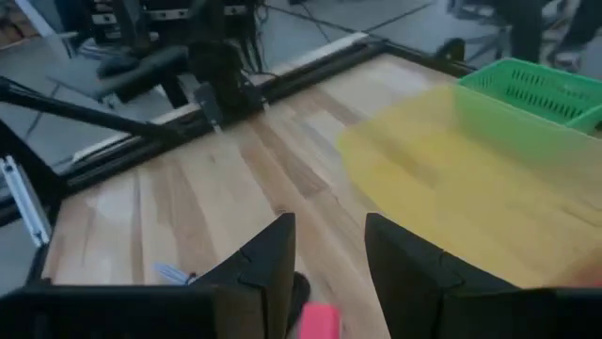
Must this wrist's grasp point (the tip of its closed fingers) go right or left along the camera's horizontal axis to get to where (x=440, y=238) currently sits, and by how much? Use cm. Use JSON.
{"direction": "right", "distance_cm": 13.5}

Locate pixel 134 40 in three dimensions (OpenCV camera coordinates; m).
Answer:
(-0.185, -0.145, 0.334)

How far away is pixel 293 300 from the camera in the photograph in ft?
0.95

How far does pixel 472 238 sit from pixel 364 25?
347.3cm

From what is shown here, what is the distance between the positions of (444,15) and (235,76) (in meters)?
3.22

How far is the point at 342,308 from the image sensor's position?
292mm

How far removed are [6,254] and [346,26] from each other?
3.56 meters

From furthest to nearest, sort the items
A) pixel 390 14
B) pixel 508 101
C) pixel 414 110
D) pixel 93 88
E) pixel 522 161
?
1. pixel 390 14
2. pixel 93 88
3. pixel 508 101
4. pixel 414 110
5. pixel 522 161

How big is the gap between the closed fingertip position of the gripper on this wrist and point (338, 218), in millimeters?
270

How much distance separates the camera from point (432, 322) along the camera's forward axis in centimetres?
6.2

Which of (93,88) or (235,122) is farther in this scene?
(93,88)

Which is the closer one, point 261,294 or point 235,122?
point 261,294

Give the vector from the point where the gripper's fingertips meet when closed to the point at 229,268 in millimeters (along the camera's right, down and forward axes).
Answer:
(-26, 2, -44)

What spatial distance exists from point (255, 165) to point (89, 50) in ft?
3.37

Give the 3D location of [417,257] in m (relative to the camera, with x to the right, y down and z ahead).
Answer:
(0.027, 0.020, 0.071)

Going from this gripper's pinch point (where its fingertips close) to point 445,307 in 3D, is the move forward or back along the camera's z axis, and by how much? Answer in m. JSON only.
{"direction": "back", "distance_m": 0.052}

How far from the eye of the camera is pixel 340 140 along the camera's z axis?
0.39m

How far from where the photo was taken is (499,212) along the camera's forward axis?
1.076ft

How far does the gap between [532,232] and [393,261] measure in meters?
0.30

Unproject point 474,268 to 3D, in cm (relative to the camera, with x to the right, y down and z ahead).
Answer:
(3.7, 2.1, 6.6)

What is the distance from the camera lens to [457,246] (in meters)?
0.31

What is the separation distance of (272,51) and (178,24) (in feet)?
10.02

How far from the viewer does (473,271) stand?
0.07m

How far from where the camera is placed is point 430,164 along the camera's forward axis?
1.328ft

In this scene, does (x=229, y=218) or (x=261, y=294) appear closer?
(x=261, y=294)

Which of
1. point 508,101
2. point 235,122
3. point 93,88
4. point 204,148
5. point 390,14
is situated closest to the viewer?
point 508,101

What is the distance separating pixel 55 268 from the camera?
1.392 feet
